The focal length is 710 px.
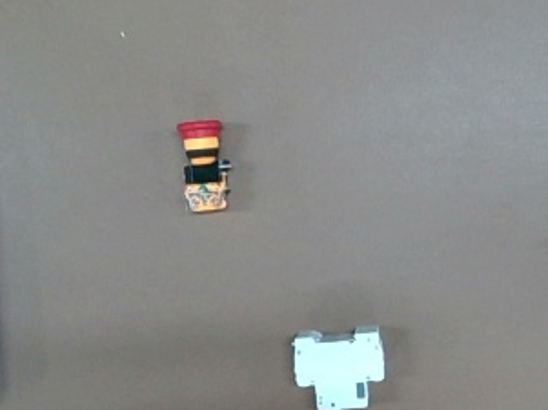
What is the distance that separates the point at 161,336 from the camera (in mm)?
656

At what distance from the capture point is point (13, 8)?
2.202 ft

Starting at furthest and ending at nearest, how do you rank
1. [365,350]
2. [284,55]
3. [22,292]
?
[22,292] > [284,55] > [365,350]

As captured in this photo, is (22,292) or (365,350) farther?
(22,292)

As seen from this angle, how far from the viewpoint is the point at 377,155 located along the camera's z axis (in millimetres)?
619

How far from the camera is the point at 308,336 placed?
2.010 feet

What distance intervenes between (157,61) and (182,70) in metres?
0.024

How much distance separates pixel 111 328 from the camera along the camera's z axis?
2.178 feet

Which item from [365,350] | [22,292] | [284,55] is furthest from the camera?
[22,292]

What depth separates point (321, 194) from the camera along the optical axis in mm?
629

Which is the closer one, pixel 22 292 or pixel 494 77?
pixel 494 77

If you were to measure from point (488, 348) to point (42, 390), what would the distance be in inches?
16.32

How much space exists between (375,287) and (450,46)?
0.219m

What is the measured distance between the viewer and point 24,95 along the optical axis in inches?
26.45

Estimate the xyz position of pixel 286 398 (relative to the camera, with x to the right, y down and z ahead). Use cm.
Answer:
(1.2, 17.7, 63.7)

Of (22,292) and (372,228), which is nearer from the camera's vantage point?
(372,228)

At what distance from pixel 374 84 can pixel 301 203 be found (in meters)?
0.121

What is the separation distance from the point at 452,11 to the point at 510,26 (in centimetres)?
5.1

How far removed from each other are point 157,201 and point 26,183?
0.121 meters

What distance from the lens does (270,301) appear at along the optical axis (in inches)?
25.13

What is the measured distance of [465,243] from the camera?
1.994 ft

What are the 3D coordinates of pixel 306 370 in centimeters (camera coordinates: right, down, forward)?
(2.9, 14.3, 60.1)

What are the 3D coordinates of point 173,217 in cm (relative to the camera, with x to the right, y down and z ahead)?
(-8.8, 1.3, 65.2)
